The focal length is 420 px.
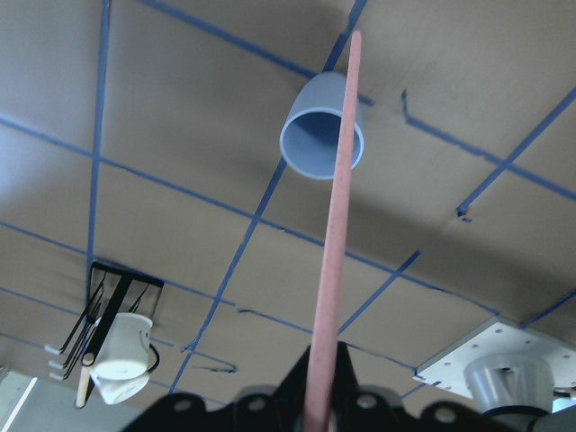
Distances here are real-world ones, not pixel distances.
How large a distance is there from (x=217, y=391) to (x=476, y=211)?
0.839 metres

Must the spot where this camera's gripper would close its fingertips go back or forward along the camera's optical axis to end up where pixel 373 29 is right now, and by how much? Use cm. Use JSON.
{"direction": "forward", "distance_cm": 26.2}

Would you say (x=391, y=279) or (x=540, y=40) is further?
(x=391, y=279)

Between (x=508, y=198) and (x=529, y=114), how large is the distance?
126 millimetres

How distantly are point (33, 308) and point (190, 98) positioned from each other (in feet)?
2.346

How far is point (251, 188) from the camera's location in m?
0.616

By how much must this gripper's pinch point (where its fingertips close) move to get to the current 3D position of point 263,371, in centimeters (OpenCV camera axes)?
(-7.4, 30.4, 81.6)

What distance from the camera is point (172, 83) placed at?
511 millimetres

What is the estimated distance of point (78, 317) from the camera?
0.951m

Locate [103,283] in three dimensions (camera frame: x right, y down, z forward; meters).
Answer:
(-0.366, 0.132, 0.823)

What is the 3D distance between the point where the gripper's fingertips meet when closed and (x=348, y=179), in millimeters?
78

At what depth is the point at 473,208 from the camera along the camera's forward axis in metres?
0.567

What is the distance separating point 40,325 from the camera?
39.36 inches

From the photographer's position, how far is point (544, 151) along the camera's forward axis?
488mm

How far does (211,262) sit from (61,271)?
32.5cm

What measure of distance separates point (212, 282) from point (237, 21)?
486 millimetres

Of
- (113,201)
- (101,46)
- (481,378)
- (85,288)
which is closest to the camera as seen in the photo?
(101,46)

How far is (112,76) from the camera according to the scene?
51.3 cm

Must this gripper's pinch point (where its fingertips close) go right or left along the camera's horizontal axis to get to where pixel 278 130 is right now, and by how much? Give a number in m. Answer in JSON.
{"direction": "left", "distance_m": 0.026}

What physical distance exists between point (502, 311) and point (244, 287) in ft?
1.476

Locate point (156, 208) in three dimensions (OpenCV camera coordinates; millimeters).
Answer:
(-215, -12, 672)

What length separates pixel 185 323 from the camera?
88.7 cm

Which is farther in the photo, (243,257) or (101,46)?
(243,257)

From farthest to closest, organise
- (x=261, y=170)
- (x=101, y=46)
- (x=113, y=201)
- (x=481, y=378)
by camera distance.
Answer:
(x=481, y=378) > (x=113, y=201) > (x=261, y=170) > (x=101, y=46)

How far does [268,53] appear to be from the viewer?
0.461 metres

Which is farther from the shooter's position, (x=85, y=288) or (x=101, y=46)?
(x=85, y=288)

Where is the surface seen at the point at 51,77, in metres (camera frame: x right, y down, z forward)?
(-0.300, -0.174, 0.525)
